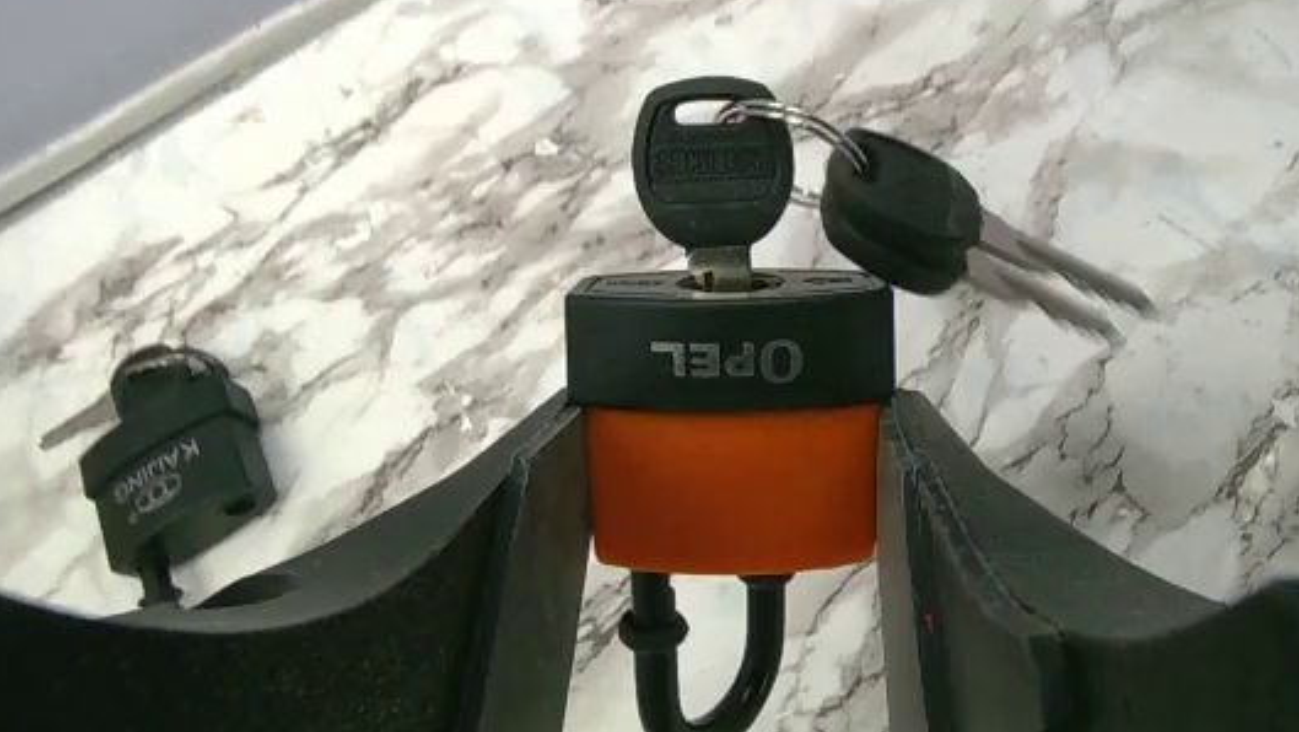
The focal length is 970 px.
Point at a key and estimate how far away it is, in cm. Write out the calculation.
Position in the image: (715, 183)
Edges: (634, 183), (791, 183)
Size in the image = 791 − 634 = 157 px
True size ≈ 2.2 cm
Depth = focal length × true size ÷ size in the image = 970 × 2.2 ÷ 157 = 13.6 cm
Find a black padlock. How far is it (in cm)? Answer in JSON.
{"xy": [175, 477], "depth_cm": 32.0}
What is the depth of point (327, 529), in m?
0.327
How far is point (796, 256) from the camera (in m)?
0.338
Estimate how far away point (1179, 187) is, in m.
0.318
